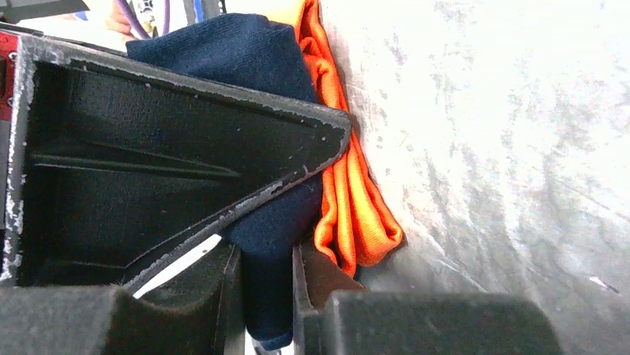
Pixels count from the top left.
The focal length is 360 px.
> Distance from the end of the fingers to the orange waistband at [347, 193], please.
(a) 0.09 meters
(b) 0.05 meters
(c) 0.01 meters
(d) 0.03 meters
b
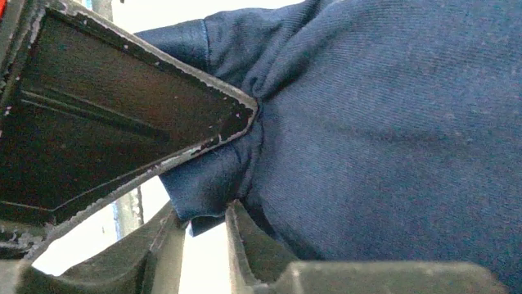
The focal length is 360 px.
> Distance from the end of the fingers to the navy underwear at [397, 129], please.
(a) 0.08 meters
(b) 0.02 meters
(c) 0.01 meters
(d) 0.04 meters
a
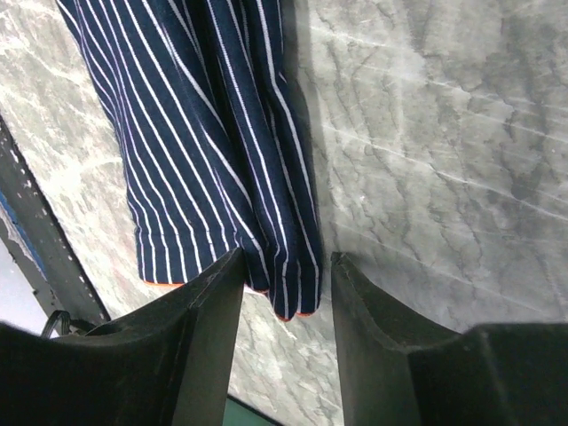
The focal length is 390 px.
> Distance from the end of the fingers to the cloth at [209, 151], please.
(a) 0.05 meters
(b) 0.02 meters
(c) 0.08 meters
(d) 0.03 meters
a
